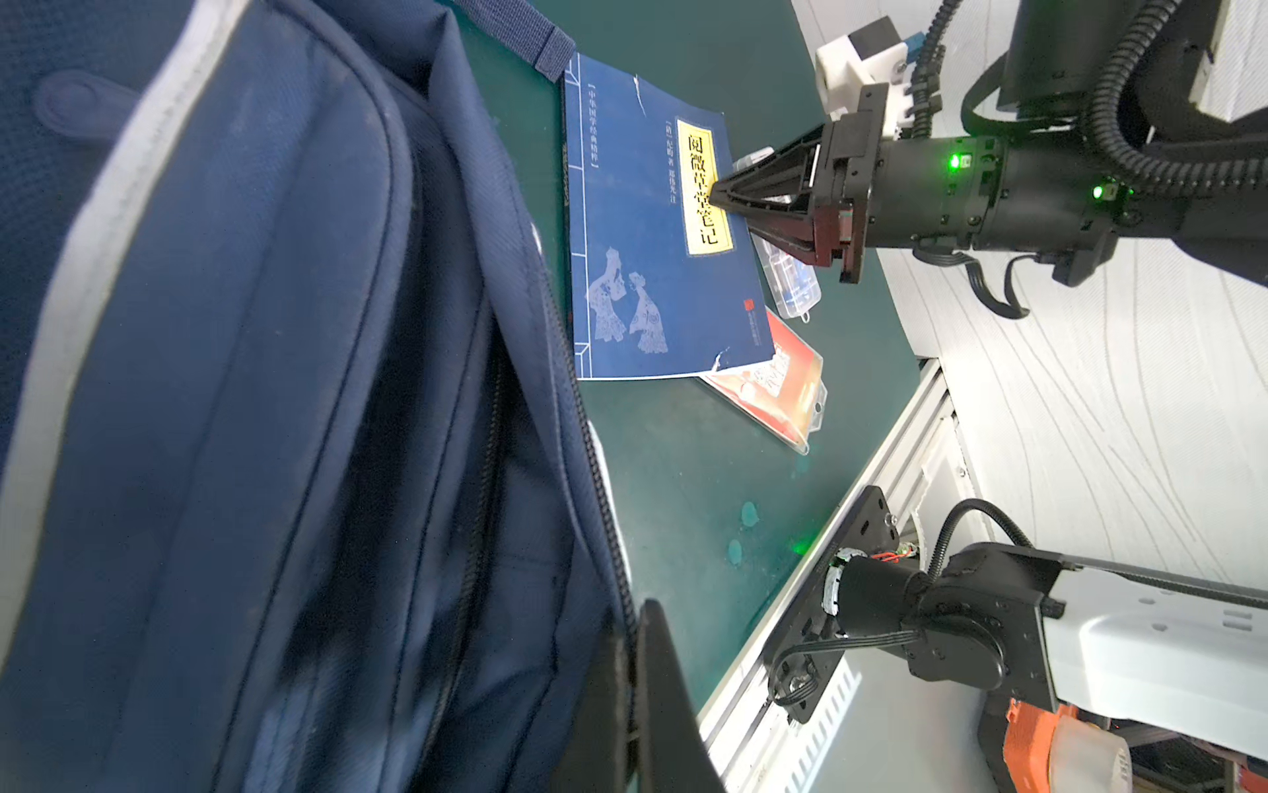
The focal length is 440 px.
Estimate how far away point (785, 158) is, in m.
0.28
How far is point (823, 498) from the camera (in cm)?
38.8
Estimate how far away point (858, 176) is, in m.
0.24
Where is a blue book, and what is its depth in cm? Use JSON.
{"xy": [666, 287], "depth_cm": 28.3}
